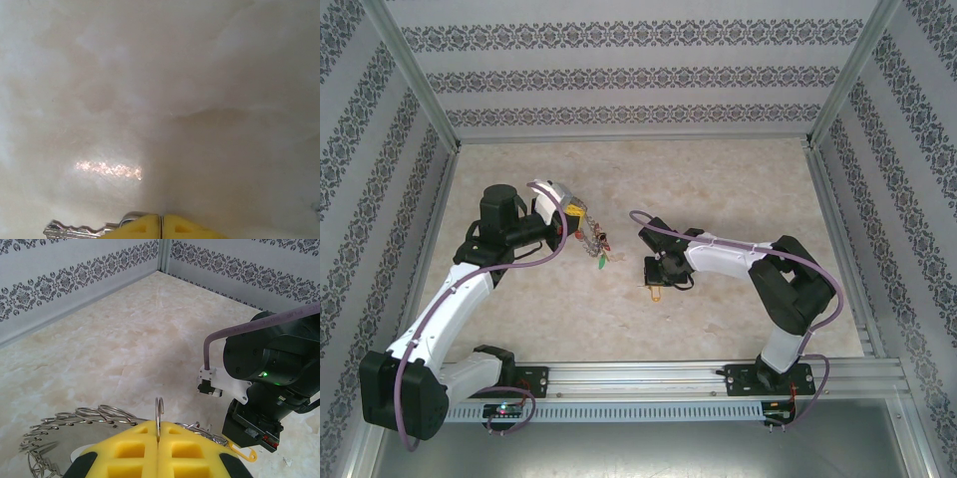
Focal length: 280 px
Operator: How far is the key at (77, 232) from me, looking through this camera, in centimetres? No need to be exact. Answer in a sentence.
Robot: The key at (77, 232) has a depth from the camera of 11cm.
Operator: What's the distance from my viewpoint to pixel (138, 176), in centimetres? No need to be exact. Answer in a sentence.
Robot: The depth of pixel (138, 176) is 9cm.
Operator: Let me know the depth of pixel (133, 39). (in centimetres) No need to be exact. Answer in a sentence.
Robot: Pixel (133, 39) appears at a camera distance of 8cm.
